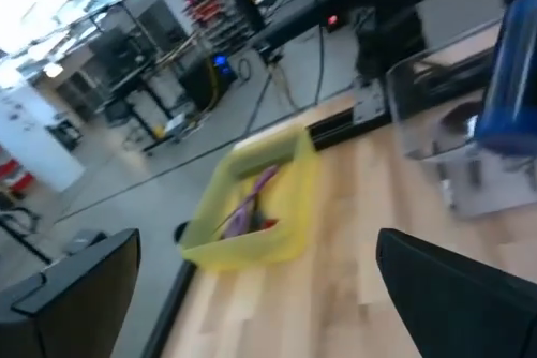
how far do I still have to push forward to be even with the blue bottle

0.057 m

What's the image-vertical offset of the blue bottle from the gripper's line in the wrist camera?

Up by 0.028 m

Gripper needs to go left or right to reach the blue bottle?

Right

